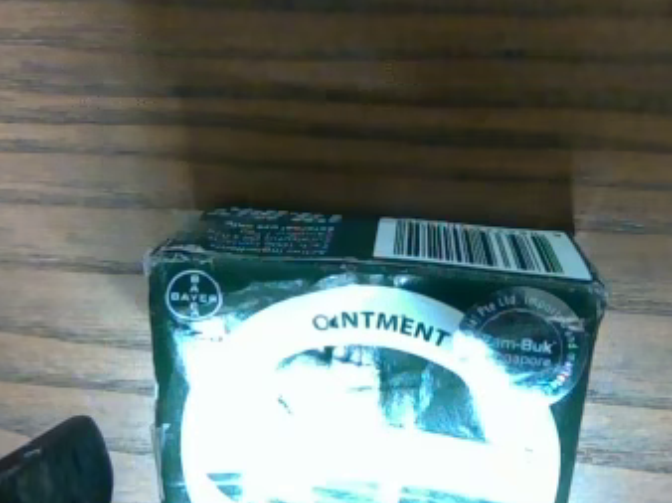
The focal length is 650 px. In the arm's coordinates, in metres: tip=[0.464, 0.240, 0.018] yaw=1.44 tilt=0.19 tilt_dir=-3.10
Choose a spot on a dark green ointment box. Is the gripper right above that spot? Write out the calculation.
Dark green ointment box: at (372, 402)
Where the gripper would land: (414, 456)
Error right in the picture ~ -0.006 m
Error up in the picture ~ 0.011 m
Picture right, in the arm's axes = (cos(yaw), sin(yaw)) = (cos(1.44), sin(1.44)) = (0.130, 0.991)
Picture up, in the arm's axes = (-sin(yaw), cos(yaw)) = (-0.991, 0.130)
Move = error right * picture right + error up * picture up = -0.006 * (0.130, 0.991) + 0.011 * (-0.991, 0.130) = (-0.012, -0.005) m
Goal = tip + move = (0.464, 0.240) + (-0.012, -0.005) = (0.452, 0.235) m
Distance to move = sqrt((-0.012)**2 + (-0.005)**2) = 0.013 m
Lined up (within 0.02 m)? 0.013 < 0.02, so yes
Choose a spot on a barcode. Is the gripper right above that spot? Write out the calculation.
Barcode: at (472, 241)
Where the gripper would land: (414, 456)
Error right in the picture ~ 0.008 m
Error up in the picture ~ 0.029 m
Picture right, in the arm's axes = (cos(yaw), sin(yaw)) = (cos(1.44), sin(1.44)) = (0.130, 0.991)
Picture up, in the arm's axes = (-sin(yaw), cos(yaw)) = (-0.991, 0.130)
Move = error right * picture right + error up * picture up = 0.008 * (0.130, 0.991) + 0.029 * (-0.991, 0.130) = (-0.028, 0.012) m
Goal = tip + move = (0.464, 0.240) + (-0.028, 0.012) = (0.436, 0.252) m
Distance to move = sqrt((-0.028)**2 + 0.012**2) = 0.030 m
Lined up (within 0.02 m)? 0.030 >= 0.02, so no
